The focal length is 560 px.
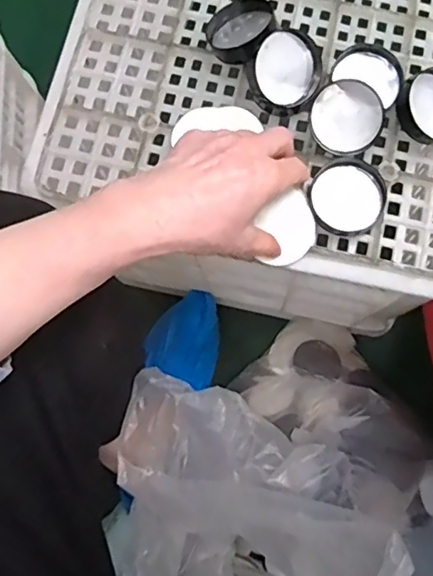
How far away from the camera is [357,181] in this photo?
0.467 m

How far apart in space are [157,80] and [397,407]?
55.1 centimetres

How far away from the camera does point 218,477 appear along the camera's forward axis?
1.918 ft

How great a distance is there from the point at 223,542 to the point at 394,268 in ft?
1.269

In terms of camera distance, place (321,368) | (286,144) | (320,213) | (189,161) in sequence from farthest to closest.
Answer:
(321,368) → (320,213) → (286,144) → (189,161)

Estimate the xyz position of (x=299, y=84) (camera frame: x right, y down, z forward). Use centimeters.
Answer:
(7.4, -18.1, 47.9)

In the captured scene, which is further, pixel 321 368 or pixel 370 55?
pixel 321 368

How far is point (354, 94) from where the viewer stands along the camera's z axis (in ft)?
1.502

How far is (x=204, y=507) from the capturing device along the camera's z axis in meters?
0.581

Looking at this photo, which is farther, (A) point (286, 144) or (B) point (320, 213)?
(B) point (320, 213)

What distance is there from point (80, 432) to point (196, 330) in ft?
1.032

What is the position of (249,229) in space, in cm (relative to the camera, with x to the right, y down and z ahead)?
(2.5, -4.3, 40.8)

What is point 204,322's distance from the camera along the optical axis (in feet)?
2.491

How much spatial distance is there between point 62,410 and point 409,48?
434 millimetres

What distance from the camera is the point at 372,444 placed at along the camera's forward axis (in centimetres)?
66.7

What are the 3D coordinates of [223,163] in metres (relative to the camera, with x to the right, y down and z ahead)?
(0.005, -0.086, 0.381)

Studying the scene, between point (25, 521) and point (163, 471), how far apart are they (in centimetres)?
15.6

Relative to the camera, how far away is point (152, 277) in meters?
0.748

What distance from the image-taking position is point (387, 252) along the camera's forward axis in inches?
18.71

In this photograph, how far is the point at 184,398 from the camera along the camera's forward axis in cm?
57.4

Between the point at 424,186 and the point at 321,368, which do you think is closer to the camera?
the point at 424,186

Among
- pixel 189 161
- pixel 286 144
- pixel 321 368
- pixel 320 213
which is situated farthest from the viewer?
pixel 321 368

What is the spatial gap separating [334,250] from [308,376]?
276mm
